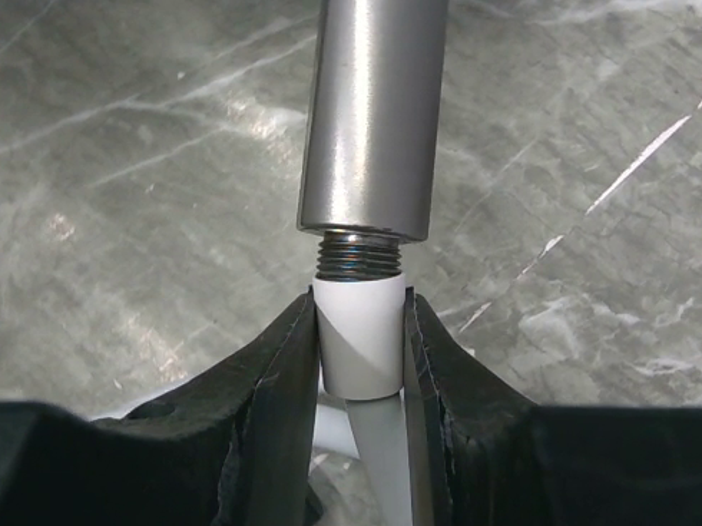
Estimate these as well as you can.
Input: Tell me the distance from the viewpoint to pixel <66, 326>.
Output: approx. 22.5 cm
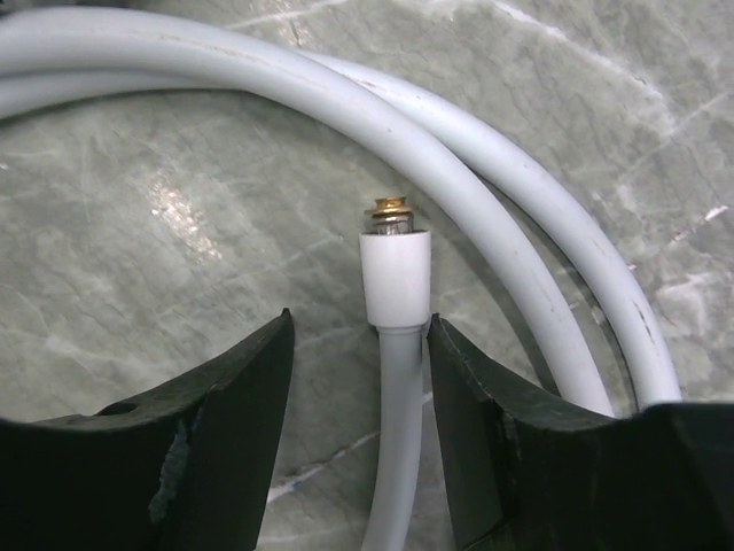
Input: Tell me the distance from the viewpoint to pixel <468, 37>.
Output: approx. 14.8 cm
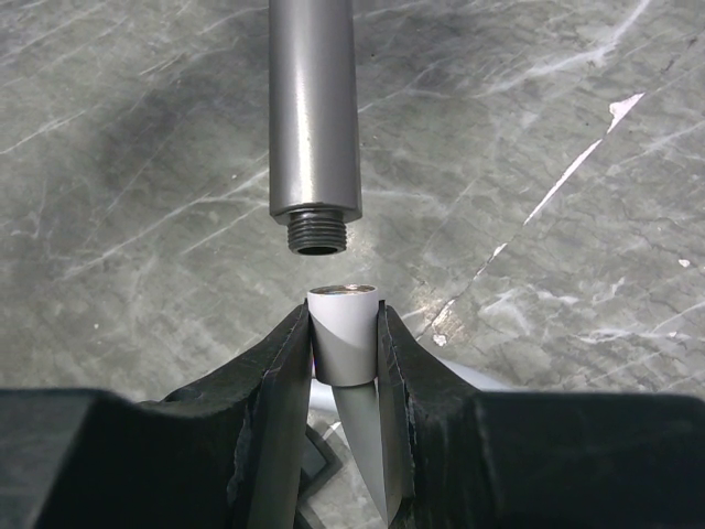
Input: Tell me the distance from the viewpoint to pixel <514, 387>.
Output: approx. 20.4 cm
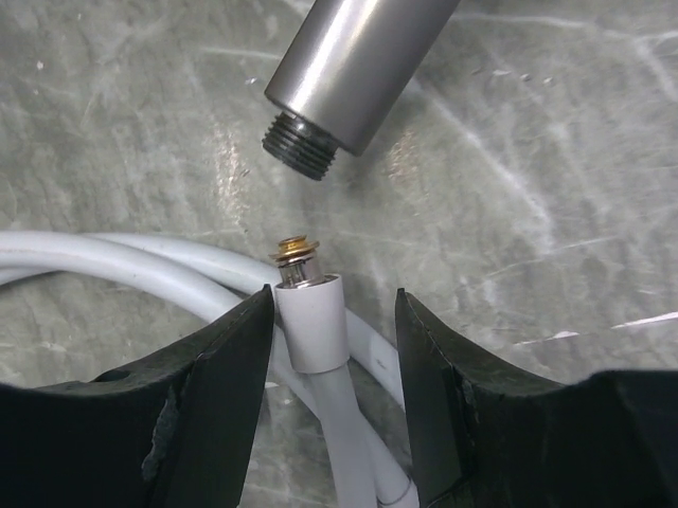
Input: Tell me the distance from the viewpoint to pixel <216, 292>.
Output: approx. 15.3 cm
